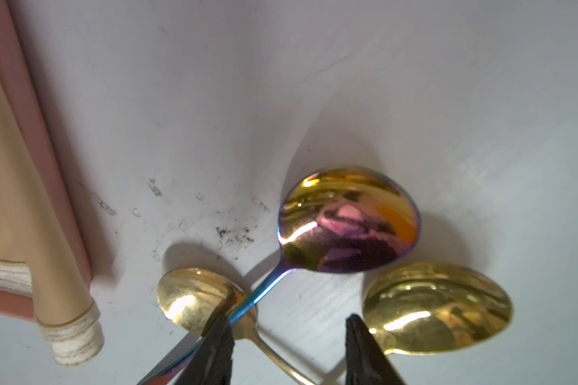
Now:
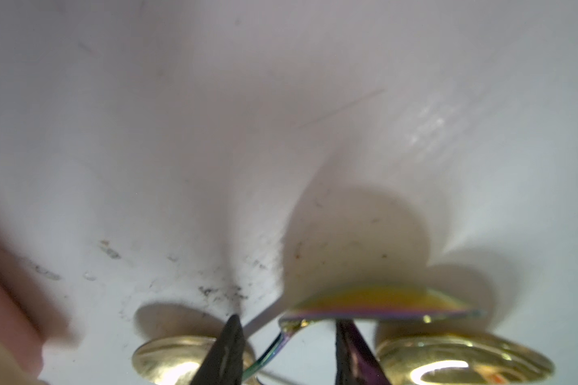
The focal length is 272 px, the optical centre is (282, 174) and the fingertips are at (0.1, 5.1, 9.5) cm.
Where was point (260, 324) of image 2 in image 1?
[262, 272]
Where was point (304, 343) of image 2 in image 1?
[297, 293]
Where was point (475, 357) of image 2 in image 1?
[444, 303]
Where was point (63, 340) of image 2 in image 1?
[106, 278]
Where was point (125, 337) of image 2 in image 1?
[153, 278]
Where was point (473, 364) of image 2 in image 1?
[442, 313]
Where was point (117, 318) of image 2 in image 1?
[150, 257]
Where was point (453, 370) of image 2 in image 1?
[426, 322]
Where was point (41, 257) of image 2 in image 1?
[105, 193]
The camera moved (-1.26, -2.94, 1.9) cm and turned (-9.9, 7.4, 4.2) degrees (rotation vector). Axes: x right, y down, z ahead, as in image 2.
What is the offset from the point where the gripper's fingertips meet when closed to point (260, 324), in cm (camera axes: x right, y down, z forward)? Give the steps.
Match in image 1: (262, 272)
Lens distortion: small
Without the rotation = (262, 272) rotated by (9.9, -7.4, -4.2) degrees = (233, 225)
Parallax in y = 225 − 324 = -99 px
Pixels from centre = 225 − 174 = 51 px
Depth = (focal length × move down − pixels from centre × move ahead) ÷ parallax = (272 × (-2.94) − 51 × 1.9) ÷ (-99) = (-799.68 − 96.9) ÷ (-99) = -896.58 ÷ (-99) = 9.1 cm
Right of the camera ≈ -0.7 cm
Down from the camera ≈ 4.7 cm
Offset = (right, down, depth) − fingertips = (-0.7, 4.7, 9.1) − (0.1, 5.1, 9.5) = (-0.8, -0.4, -0.4) cm
Would the fingertips close on that exact spot? yes
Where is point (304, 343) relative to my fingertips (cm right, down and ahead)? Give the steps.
Match in image 1: (297, 293)
Lens distortion: small
Without the rotation = (297, 293) rotated by (9.9, -7.4, -4.2) degrees = (268, 240)
Parallax in y = 240 − 343 = -103 px
Pixels from centre = 240 − 174 = 66 px
Depth = (focal length × move down − pixels from centre × move ahead) ÷ parallax = (272 × (-2.94) − 66 × 1.9) ÷ (-103) = (-799.68 − 125.4) ÷ (-103) = -925.08 ÷ (-103) = 9.0 cm
Right of the camera ≈ 0.7 cm
Down from the camera ≈ 5.2 cm
Offset = (right, down, depth) − fingertips = (0.7, 5.2, 9.0) − (0.1, 5.1, 9.5) = (0.6, 0.1, -0.5) cm
Would the fingertips close on that exact spot? yes
